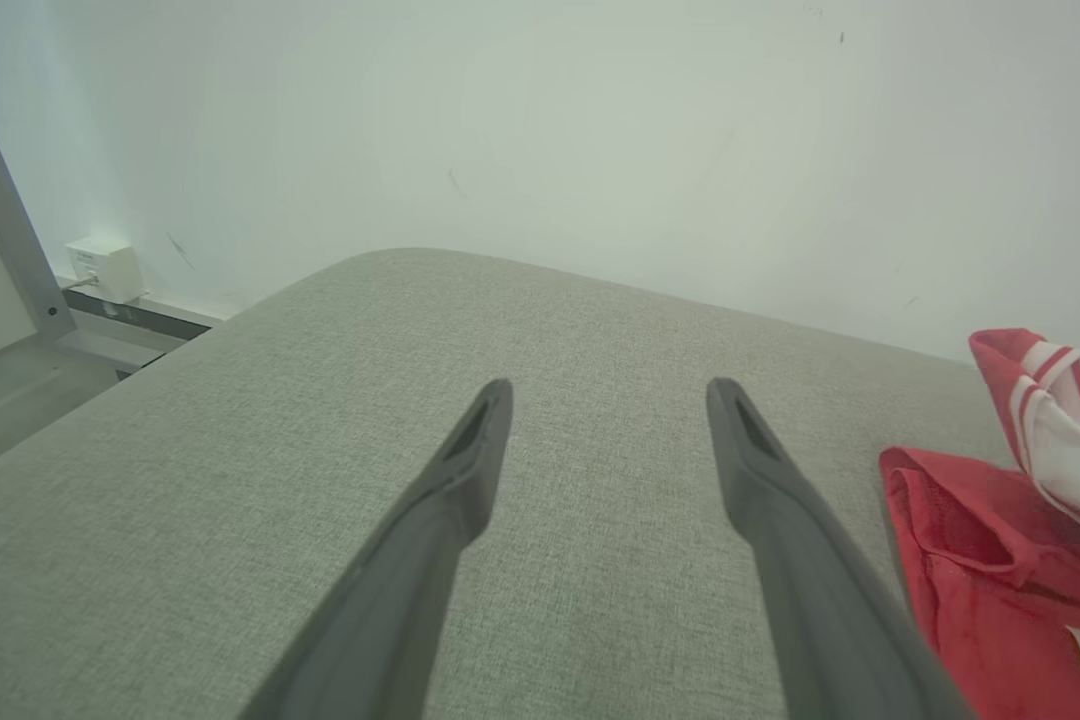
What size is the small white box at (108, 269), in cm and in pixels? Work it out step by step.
Real size ≈ 9.0 cm
Opposite edges: (78, 278), (136, 261)
Apparent size = √((136 - 78)² + (278 - 261)²) = 60 px
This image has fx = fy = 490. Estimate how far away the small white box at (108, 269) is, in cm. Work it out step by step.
Depth = focal length × real size / apparent size = 490 × 9.0 / 60 = 73.5 cm
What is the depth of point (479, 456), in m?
0.09
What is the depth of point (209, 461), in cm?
22.0
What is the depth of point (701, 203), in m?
0.57
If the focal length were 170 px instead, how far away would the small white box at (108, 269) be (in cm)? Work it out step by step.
Depth = focal length × real size / apparent size = 170 × 9.0 / 60 = 25.5 cm
